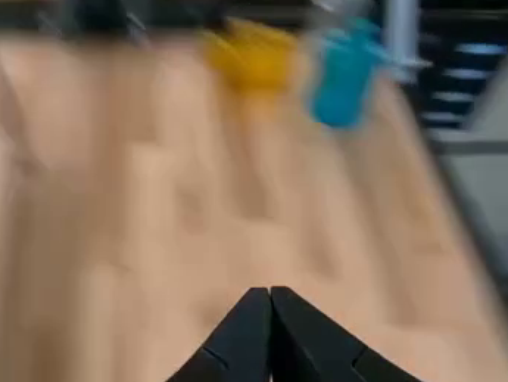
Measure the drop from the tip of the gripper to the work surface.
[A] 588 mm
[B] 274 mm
[B]
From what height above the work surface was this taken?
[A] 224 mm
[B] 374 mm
[B]
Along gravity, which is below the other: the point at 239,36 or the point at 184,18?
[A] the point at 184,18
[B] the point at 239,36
[A]
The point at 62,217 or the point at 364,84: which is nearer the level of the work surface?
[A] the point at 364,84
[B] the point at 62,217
[B]
